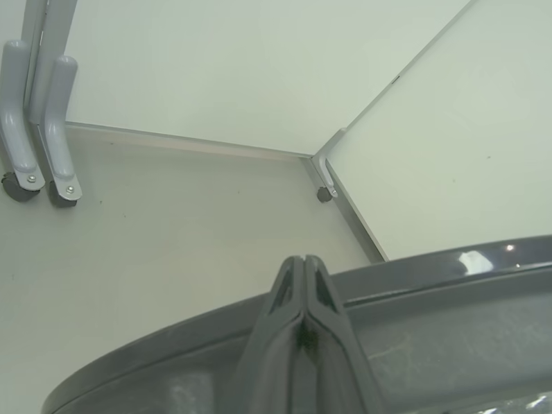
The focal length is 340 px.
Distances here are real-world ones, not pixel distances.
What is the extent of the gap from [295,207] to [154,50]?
2.171ft

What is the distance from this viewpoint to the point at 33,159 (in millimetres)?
679

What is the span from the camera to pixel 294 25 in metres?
0.76

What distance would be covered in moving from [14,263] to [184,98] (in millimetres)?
485

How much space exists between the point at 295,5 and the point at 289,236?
62.9cm

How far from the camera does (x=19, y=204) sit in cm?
67.8

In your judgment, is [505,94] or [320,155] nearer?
[505,94]

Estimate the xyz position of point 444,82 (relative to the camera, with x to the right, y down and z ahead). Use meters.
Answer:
(0.526, -0.390, 1.024)

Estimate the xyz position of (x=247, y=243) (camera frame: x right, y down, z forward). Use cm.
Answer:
(-7.8, 10.5, 95.2)

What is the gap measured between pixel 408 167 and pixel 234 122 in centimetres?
59.3

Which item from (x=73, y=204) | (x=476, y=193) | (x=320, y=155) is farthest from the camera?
(x=320, y=155)

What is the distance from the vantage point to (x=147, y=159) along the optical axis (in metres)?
0.94

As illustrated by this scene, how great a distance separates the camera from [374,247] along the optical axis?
123.2 cm

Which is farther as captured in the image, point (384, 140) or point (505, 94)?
point (384, 140)

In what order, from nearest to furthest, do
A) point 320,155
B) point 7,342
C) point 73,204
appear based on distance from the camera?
point 7,342 → point 73,204 → point 320,155

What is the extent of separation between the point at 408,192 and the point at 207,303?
749 millimetres

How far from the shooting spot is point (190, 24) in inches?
26.29

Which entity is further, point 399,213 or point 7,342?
point 399,213

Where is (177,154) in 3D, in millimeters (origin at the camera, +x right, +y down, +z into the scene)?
(-284, -151, 1012)

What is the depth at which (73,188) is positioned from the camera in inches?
28.11

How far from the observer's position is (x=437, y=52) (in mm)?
1033

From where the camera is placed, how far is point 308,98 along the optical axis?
1.02 metres

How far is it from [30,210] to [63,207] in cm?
5.7
